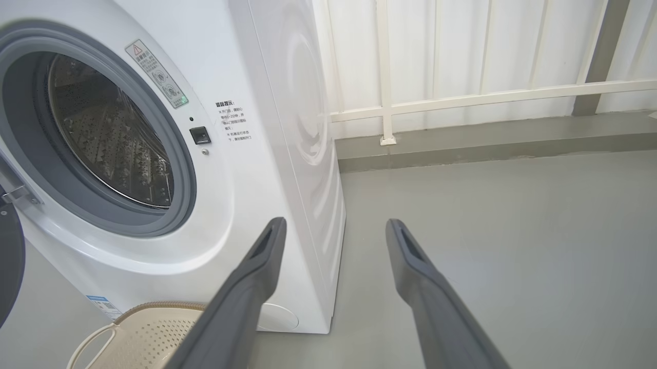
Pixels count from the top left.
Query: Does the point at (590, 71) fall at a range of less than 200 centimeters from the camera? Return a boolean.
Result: true
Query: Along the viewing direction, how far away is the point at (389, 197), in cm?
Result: Close to 90.8 centimeters.
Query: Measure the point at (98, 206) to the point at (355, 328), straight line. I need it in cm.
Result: It comes to 54.9 centimeters.
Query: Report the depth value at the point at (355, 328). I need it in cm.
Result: 52.8 centimeters.
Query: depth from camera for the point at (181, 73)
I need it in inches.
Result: Roughly 10.5 inches.
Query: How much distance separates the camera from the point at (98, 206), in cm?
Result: It's about 45.2 centimeters away.
